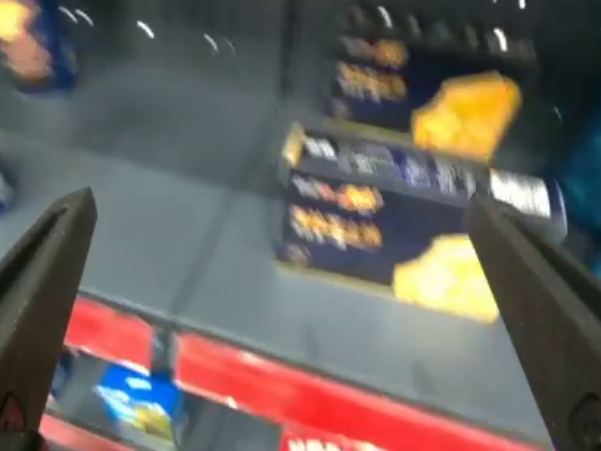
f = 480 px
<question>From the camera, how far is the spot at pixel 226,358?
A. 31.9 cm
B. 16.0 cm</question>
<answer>A. 31.9 cm</answer>
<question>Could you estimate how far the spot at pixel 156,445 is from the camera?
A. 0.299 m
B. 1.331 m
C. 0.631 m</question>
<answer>C. 0.631 m</answer>
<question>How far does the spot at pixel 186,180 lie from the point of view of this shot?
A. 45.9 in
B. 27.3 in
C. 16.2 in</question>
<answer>C. 16.2 in</answer>
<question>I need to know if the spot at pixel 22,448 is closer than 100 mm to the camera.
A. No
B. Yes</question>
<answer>B. Yes</answer>
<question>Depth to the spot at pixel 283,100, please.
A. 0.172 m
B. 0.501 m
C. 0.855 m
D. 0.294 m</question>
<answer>B. 0.501 m</answer>
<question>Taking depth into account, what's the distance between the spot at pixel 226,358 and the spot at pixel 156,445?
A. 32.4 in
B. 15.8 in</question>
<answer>B. 15.8 in</answer>
